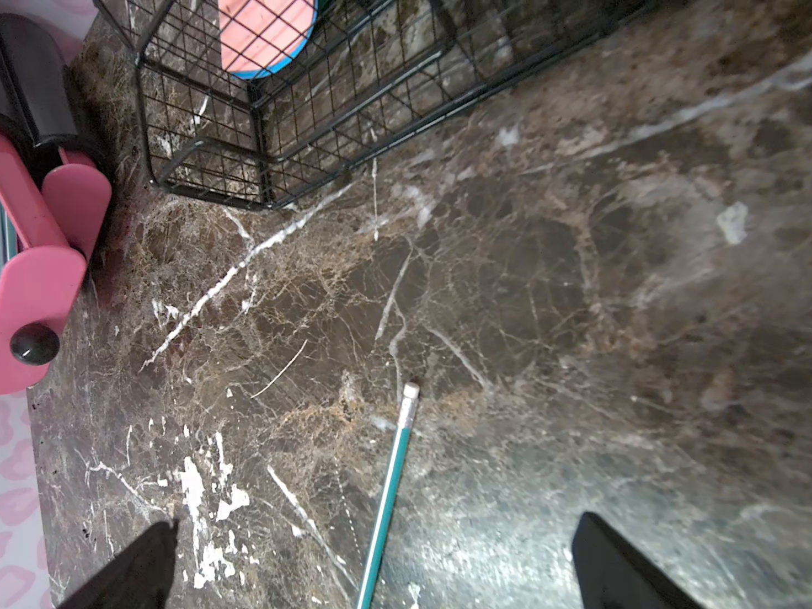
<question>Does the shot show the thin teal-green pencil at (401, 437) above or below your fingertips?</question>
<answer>Above</answer>
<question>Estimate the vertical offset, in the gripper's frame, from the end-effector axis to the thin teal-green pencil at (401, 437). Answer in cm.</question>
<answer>Down: 3.5 cm</answer>
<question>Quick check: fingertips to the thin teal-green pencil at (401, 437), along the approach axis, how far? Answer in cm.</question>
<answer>Approximately 7.8 cm</answer>
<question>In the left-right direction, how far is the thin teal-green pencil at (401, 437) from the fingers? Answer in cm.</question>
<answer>Right: 1.8 cm</answer>
